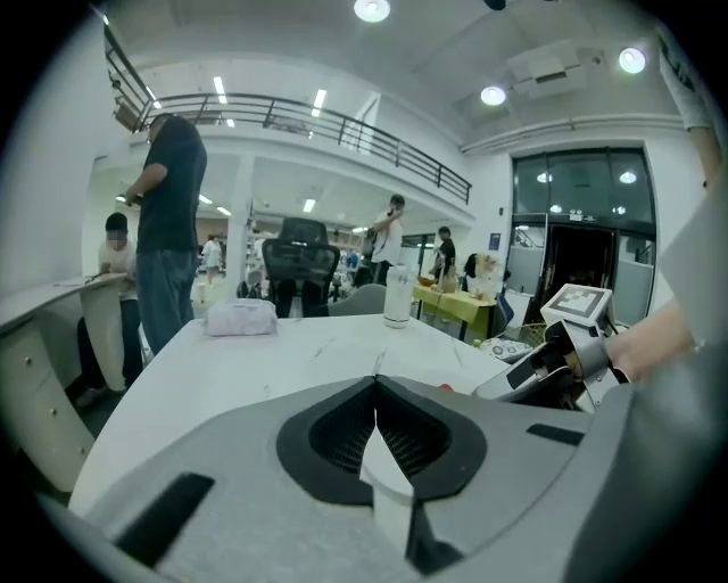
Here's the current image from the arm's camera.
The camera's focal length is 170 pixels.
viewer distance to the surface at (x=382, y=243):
219 centimetres
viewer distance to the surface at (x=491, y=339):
117 centimetres
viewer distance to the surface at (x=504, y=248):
386 centimetres
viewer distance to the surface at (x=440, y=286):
167 centimetres
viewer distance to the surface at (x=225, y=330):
32 centimetres
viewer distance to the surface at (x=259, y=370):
26 centimetres
